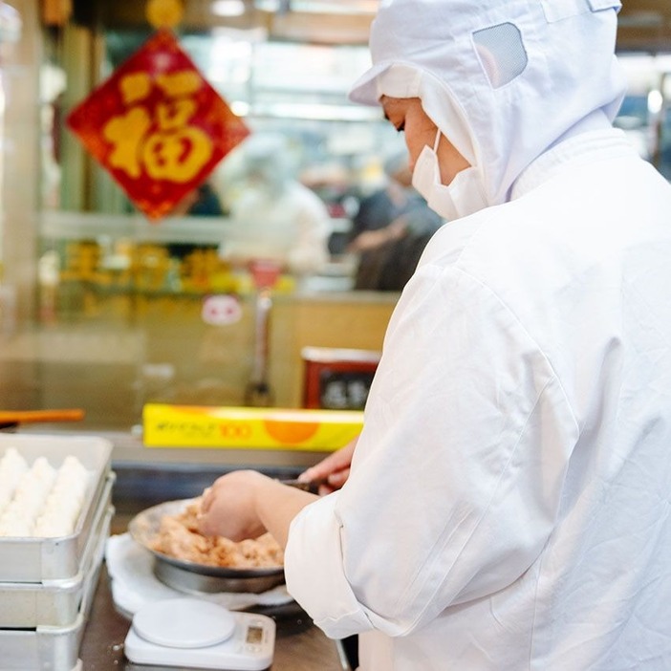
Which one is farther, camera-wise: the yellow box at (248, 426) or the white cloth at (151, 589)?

The yellow box

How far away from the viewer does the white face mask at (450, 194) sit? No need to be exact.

185 centimeters

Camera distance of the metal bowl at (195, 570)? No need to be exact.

209 centimeters

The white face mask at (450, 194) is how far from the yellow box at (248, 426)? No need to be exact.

79 centimeters

